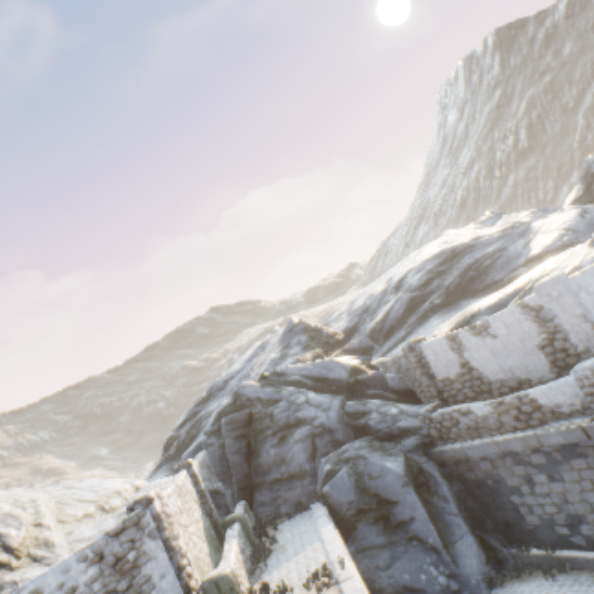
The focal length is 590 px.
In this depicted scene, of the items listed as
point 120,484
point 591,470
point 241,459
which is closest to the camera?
point 591,470

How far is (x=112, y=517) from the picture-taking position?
2089cm

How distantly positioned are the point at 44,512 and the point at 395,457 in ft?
41.2

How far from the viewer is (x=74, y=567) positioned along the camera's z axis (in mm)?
11991

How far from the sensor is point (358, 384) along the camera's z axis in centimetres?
2353

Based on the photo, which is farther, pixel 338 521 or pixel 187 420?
pixel 187 420

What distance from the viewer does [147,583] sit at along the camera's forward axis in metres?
12.7

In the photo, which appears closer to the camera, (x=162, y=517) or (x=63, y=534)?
(x=162, y=517)

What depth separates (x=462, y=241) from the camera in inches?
1343

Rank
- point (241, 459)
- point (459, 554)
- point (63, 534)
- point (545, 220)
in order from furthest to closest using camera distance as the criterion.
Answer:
point (545, 220) → point (241, 459) → point (63, 534) → point (459, 554)

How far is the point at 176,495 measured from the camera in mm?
16271

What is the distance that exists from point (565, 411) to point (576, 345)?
166cm

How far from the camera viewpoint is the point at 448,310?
29687 millimetres

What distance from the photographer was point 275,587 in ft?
48.4

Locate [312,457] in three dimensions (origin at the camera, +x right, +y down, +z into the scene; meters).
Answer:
(0.33, 5.35, 21.25)

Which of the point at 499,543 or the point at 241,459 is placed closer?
the point at 499,543

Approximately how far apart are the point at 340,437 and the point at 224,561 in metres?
7.13

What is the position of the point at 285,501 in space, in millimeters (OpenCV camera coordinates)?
(-629, 6991, 21731)

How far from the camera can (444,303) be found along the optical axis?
101ft

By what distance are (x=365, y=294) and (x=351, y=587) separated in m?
26.6

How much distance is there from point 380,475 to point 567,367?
21.3ft

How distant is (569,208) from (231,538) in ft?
79.6

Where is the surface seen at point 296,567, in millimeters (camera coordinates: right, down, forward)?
(-192, 6510, 15514)
